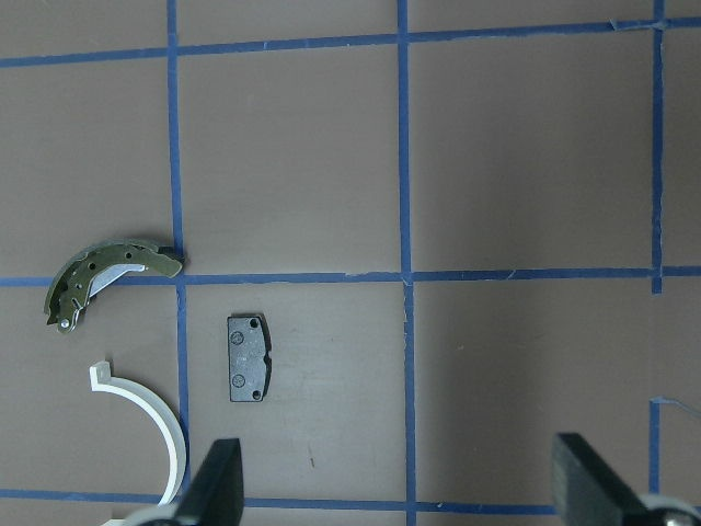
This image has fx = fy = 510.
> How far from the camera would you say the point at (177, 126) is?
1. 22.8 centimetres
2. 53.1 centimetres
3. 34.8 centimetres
2
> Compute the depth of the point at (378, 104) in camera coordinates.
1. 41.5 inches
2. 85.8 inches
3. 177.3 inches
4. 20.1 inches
4
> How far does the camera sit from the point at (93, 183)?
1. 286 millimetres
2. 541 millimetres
2
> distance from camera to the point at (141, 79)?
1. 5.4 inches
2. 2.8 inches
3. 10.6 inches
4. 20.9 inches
4
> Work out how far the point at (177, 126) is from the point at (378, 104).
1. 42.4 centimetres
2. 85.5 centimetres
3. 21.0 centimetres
3
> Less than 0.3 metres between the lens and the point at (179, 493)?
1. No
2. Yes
1
